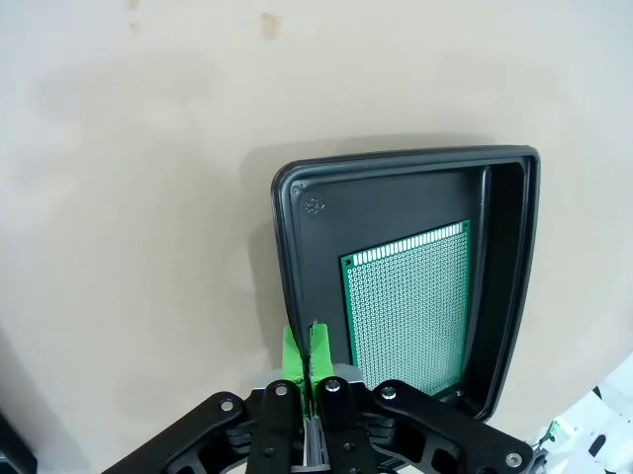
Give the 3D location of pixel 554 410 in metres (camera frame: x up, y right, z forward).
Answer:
(-0.210, 0.298, 0.334)

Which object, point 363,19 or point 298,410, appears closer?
point 298,410

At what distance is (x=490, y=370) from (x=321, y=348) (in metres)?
0.124

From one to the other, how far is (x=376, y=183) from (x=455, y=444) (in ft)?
0.342

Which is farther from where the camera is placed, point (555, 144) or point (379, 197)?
point (555, 144)

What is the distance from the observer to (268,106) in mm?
138

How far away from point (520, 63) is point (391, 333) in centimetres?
17.4

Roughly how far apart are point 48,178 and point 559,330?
15.05 inches

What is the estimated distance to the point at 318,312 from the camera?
6.07 inches

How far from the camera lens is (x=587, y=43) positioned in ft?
0.596

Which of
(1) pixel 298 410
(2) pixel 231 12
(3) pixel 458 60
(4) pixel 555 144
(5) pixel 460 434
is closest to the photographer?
(5) pixel 460 434

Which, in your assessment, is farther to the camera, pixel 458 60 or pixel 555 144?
pixel 555 144

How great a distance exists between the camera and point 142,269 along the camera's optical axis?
5.60 inches

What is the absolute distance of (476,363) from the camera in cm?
19.5

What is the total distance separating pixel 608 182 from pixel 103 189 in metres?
0.360

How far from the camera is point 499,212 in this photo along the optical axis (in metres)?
0.165

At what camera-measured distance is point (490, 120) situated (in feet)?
0.568

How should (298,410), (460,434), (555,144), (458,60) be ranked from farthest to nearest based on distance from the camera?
(555,144), (458,60), (298,410), (460,434)

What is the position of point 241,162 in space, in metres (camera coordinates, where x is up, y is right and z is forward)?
(0.033, -0.030, 0.142)

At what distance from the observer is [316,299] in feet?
0.498

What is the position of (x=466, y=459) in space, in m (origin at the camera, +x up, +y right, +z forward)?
(-0.054, 0.037, 0.071)

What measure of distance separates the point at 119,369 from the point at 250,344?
70mm

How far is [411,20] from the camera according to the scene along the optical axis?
14.3 centimetres
